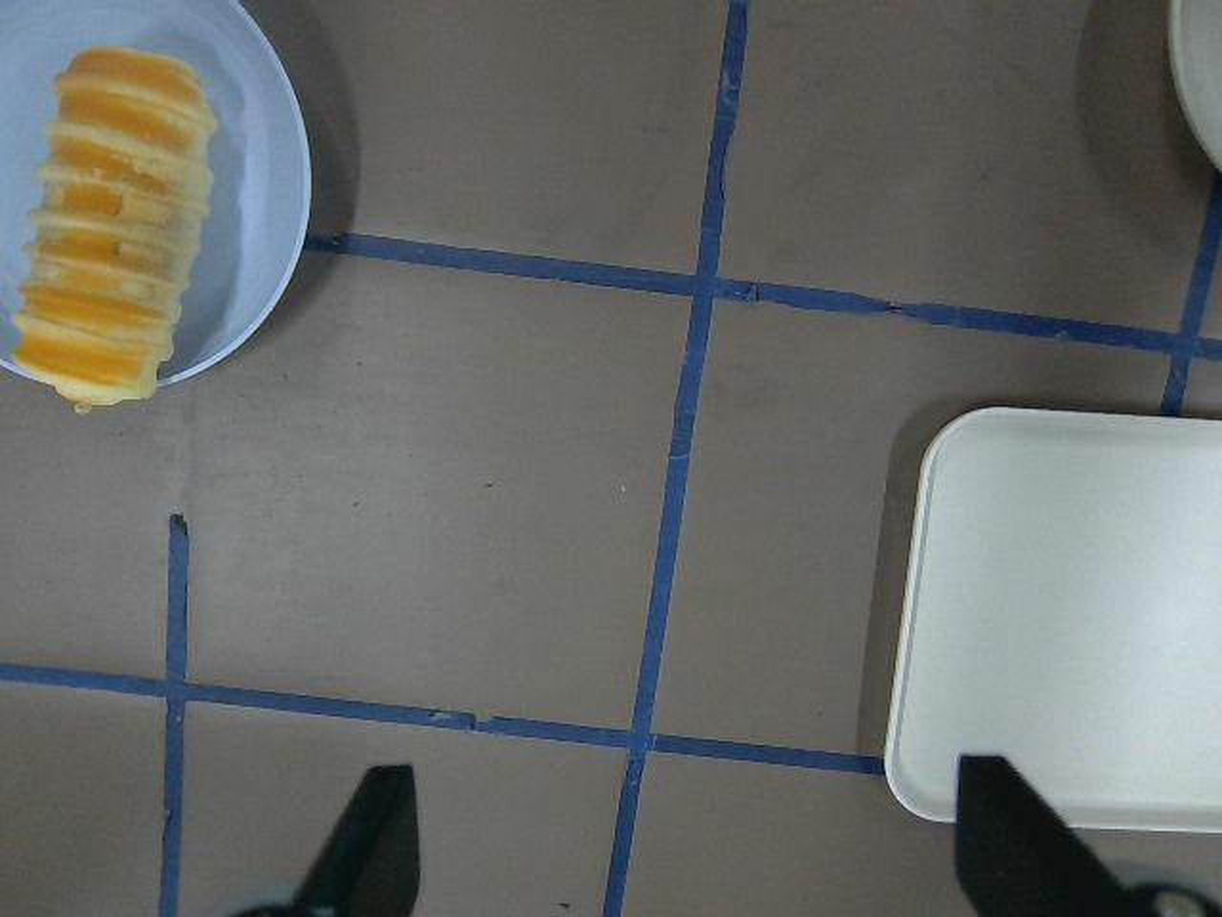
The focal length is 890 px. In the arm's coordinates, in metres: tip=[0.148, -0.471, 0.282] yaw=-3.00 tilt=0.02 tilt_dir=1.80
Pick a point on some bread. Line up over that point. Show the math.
Bread: at (125, 176)
Where the gripper would land: (639, 496)
Offset right in the picture ≈ -0.214 m
Offset up in the picture ≈ 0.151 m
Picture right, in the arm's axes = (cos(yaw), sin(yaw)) = (cos(-3.00), sin(-3.00)) = (-0.990, -0.141)
Picture up, in the arm's axes = (-sin(yaw), cos(yaw)) = (0.141, -0.990)
Move = offset right × picture right + offset up × picture up = -0.214 × (-0.990, -0.141) + 0.151 × (0.141, -0.990) = (0.233, -0.119) m
Goal = tip + move = (0.148, -0.471) + (0.233, -0.119) = (0.381, -0.590) m
Distance to move = √(0.233² + (-0.119)²) = 0.262 m
Lined up before the move (within 0.02 m)? 0.262 ≥ 0.02, so no
